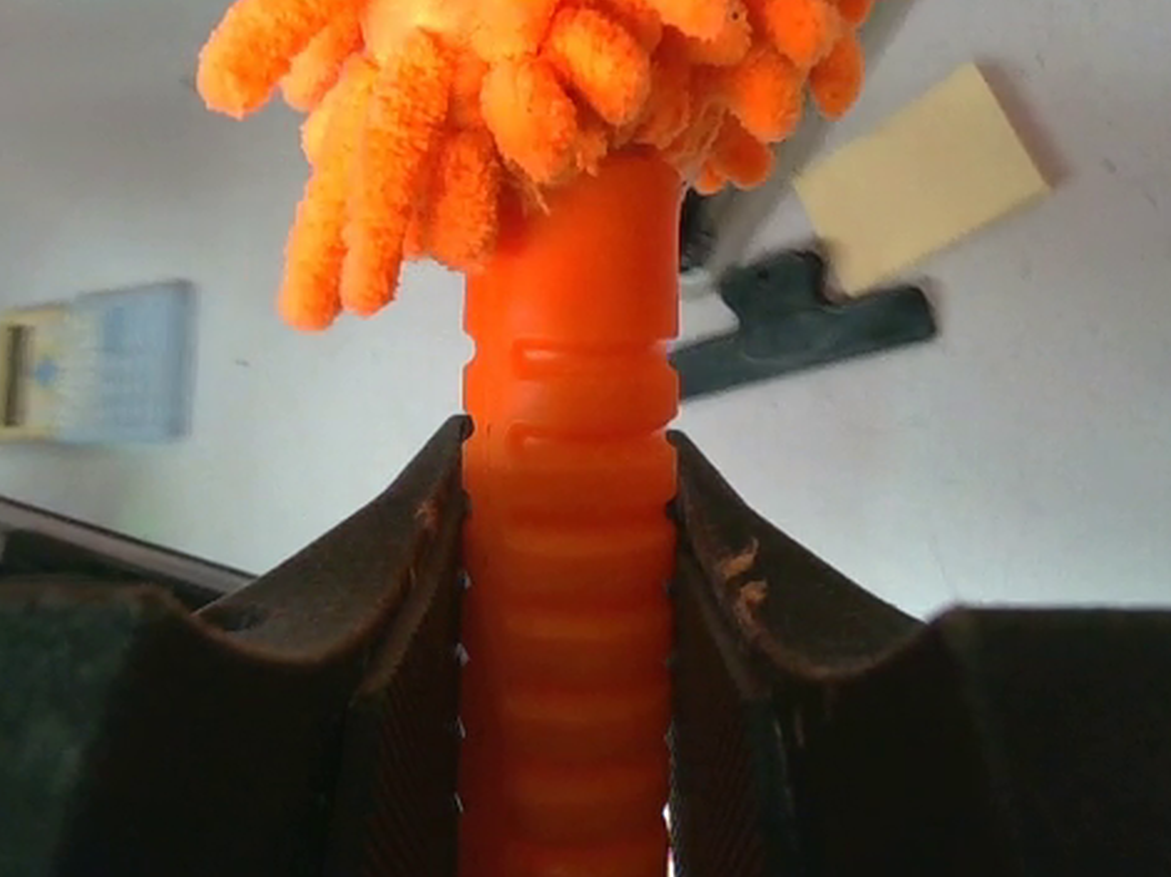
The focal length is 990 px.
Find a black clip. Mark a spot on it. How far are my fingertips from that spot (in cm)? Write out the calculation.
Where the fingertips would meet: at (573, 446), depth ≈ 14.9 cm
Black clip: at (794, 331), depth ≈ 35.3 cm
Forward = object depth − fingertip depth = 35.3 − 14.9 = 20.4 cm
Right of the fingertips ≈ 7.7 cm
Down from the fingertips ≈ -1.7 cm
Total distance = √(forward² + right² + down²) = √(20.4² + 7.7² + (-1.7)²) = 21.9 cm
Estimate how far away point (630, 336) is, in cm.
10.8
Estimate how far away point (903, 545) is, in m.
0.34
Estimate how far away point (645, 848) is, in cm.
10.5
